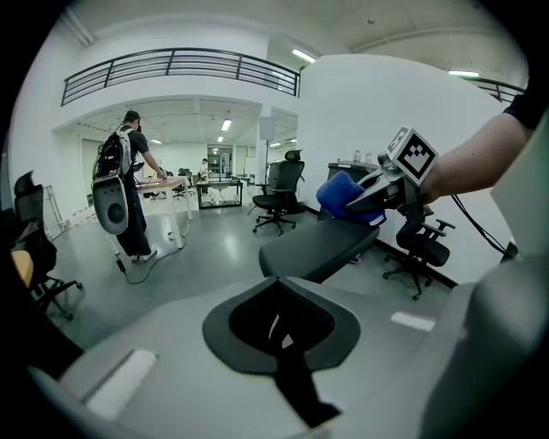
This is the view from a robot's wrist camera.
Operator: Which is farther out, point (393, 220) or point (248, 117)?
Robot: point (248, 117)
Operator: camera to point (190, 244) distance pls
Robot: 1.44 meters
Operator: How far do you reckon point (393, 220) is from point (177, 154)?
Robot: 7.34 meters
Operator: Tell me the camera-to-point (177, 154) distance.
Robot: 4.62 meters
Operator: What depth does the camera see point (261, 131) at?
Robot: 2.04 meters
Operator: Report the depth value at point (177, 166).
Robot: 4.80 meters
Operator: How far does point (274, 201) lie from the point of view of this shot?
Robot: 1.72 meters
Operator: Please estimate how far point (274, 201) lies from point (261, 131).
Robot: 1.35 meters
